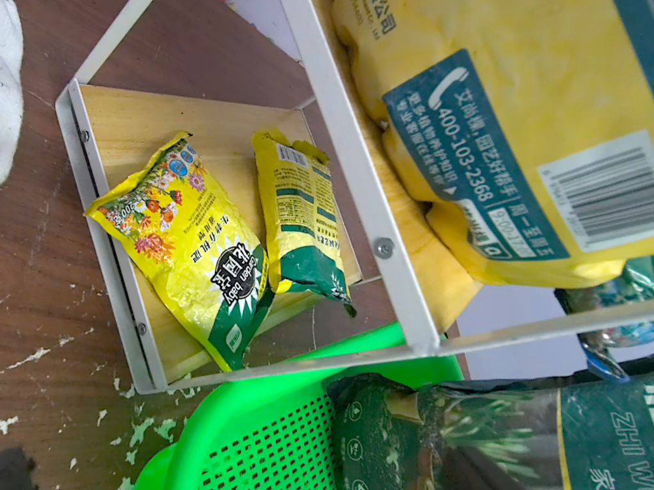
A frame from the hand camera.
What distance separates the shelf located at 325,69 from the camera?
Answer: 16.7 cm
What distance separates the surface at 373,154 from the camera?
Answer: 17.0 cm
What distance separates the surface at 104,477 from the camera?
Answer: 23.8 cm
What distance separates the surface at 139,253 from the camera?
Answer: 24.7 cm
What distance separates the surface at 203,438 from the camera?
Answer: 19.3 cm
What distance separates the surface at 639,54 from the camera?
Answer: 12.8 cm
